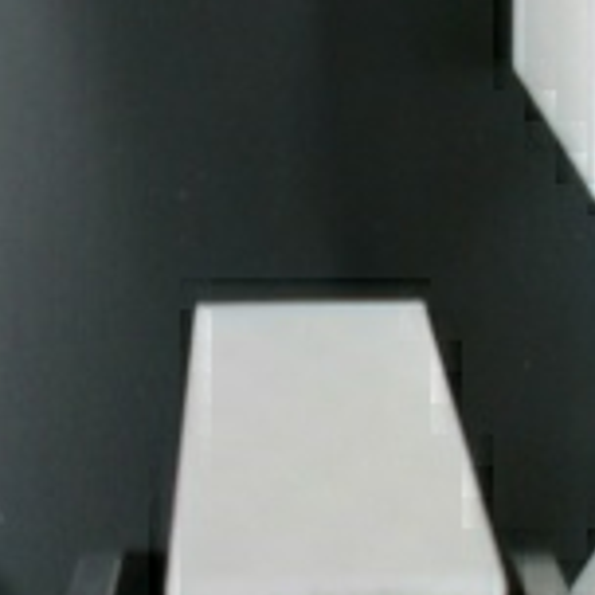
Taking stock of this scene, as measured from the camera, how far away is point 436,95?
11.1cm

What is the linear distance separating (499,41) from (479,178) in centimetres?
1.5

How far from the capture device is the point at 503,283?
123mm

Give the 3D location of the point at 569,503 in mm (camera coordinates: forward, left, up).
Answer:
(140, -60, -26)

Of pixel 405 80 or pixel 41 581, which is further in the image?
pixel 41 581

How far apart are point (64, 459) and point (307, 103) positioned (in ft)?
0.21

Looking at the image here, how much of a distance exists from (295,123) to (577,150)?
4.6 cm

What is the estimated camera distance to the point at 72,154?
0.357 ft

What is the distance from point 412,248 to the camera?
119mm

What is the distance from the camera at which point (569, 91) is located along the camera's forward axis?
0.291ft

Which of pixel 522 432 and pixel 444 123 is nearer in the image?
pixel 444 123

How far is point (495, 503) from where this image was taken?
13.8cm

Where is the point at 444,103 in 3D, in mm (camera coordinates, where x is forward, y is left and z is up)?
(111, -26, 20)

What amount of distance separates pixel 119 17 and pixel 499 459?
3.64 inches

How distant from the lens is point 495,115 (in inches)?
4.43

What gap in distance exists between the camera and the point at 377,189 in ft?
0.38

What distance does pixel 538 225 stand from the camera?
4.71 inches

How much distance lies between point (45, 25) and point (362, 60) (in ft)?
0.18

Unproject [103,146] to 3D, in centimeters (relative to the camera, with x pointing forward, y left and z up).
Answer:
(10.9, 3.4, 1.5)

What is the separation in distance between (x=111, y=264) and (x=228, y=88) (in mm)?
30
